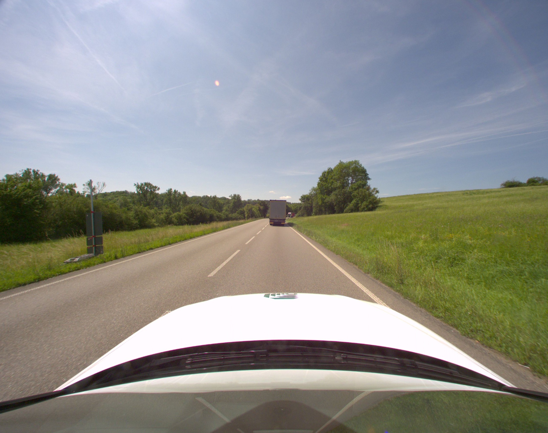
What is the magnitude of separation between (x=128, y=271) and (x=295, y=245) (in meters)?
6.75

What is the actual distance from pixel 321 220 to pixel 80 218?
37768 millimetres

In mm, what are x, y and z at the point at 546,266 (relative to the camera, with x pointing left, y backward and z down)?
(-5801, -4434, 1099)

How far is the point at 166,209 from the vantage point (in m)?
59.7

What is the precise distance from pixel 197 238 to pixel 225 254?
6346mm

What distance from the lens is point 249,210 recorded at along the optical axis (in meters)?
67.2

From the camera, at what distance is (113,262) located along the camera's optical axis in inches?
275

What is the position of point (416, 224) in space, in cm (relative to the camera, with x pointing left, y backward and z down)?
(-822, -1216, 55)

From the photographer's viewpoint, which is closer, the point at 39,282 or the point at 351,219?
the point at 39,282

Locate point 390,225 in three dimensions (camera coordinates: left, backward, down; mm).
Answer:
(-8574, -15620, 732)

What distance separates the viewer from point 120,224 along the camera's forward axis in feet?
130

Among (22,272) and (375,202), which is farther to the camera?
(375,202)

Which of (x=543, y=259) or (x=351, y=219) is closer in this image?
(x=543, y=259)

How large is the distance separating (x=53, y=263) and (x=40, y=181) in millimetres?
29822

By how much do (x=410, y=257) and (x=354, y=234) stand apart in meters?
7.12

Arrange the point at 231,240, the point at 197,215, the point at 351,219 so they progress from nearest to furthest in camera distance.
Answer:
the point at 231,240 < the point at 351,219 < the point at 197,215

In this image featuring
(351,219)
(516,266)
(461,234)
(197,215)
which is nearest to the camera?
(516,266)

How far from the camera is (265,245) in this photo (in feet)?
34.5

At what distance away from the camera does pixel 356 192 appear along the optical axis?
58.2 metres

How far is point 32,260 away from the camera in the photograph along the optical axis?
688cm

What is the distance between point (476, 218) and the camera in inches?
499

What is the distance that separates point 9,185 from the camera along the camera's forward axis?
22.9 metres

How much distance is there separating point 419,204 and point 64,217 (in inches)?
2422
